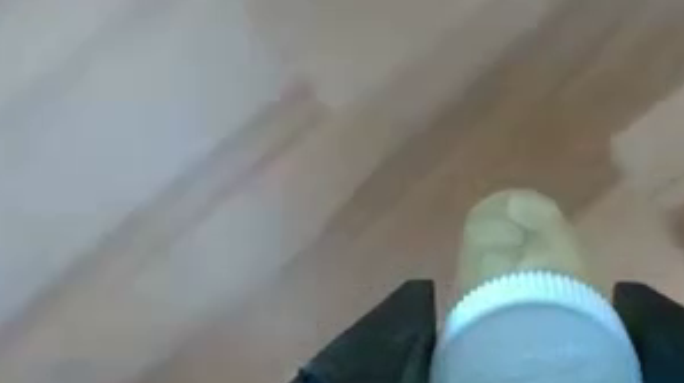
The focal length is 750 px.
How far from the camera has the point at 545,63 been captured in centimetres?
17.2

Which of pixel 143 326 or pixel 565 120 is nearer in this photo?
pixel 565 120

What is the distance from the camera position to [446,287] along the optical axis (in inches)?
7.33

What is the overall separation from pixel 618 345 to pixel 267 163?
11.6cm

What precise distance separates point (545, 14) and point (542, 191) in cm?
4.3

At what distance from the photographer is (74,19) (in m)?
0.186

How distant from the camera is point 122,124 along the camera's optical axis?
190mm

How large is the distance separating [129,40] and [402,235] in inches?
3.13

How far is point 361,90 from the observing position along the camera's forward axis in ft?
0.590

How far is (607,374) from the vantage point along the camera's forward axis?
0.279 ft

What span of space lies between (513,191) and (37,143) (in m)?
0.115

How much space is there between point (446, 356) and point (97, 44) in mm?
131

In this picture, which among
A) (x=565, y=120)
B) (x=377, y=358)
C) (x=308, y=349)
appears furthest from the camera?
(x=308, y=349)

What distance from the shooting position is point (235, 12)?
0.181 metres

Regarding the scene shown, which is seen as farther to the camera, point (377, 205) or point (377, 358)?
point (377, 205)

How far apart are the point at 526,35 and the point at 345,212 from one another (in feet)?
0.201

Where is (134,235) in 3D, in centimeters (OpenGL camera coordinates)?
(-5.0, -1.1, -19.5)

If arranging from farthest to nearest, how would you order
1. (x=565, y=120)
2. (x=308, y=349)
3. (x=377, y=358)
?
(x=308, y=349)
(x=565, y=120)
(x=377, y=358)

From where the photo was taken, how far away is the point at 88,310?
200mm

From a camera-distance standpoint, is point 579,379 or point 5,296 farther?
point 5,296

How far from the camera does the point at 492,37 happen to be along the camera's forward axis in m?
0.173

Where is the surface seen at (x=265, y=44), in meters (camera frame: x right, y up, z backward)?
(-0.017, 0.035, -0.181)

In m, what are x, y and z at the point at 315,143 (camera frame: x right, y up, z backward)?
(-0.006, 0.012, -0.184)
